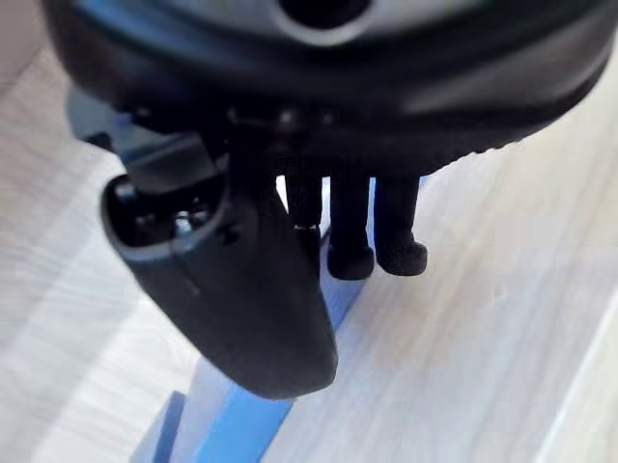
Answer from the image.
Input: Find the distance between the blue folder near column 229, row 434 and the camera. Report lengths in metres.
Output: It's roughly 0.147 metres from the lens.
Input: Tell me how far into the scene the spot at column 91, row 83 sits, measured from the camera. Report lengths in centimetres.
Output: The depth is 4.4 centimetres.
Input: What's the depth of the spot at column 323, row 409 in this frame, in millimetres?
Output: 161 millimetres or so.
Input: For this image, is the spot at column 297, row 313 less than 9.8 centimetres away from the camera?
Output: yes
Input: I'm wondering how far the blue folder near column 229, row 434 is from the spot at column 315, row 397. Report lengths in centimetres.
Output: That's roughly 5.0 centimetres.
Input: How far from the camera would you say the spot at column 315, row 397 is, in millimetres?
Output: The spot at column 315, row 397 sits about 171 millimetres away.
